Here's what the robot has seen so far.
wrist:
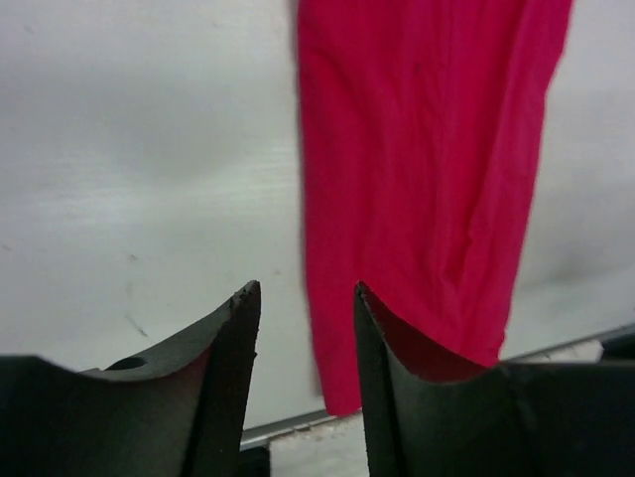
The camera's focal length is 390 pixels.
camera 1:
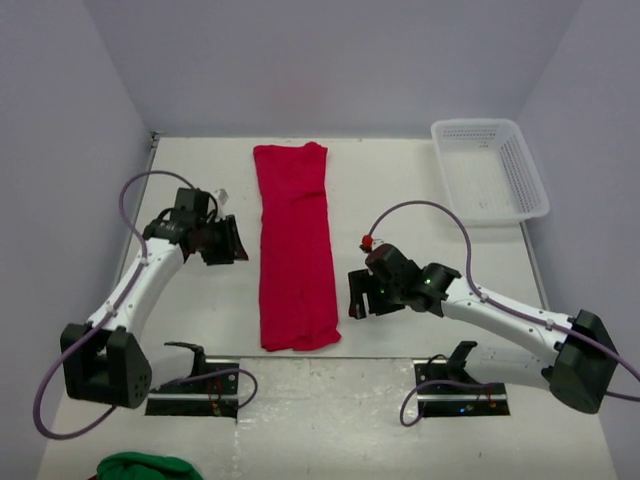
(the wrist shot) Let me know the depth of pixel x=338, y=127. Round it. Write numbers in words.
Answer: Twenty-three centimetres.
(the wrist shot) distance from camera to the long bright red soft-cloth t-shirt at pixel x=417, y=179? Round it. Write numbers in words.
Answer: Twenty-six centimetres.
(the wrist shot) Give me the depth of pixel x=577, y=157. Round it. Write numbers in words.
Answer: Thirty-three centimetres.
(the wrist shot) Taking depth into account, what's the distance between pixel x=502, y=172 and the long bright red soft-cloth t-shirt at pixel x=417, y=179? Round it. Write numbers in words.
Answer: Eight centimetres.
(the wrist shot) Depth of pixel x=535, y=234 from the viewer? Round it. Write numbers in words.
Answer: Thirty-five centimetres.
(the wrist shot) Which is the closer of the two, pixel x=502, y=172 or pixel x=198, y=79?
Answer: Pixel x=198, y=79.
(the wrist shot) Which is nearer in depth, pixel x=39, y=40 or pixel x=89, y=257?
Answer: Pixel x=39, y=40.
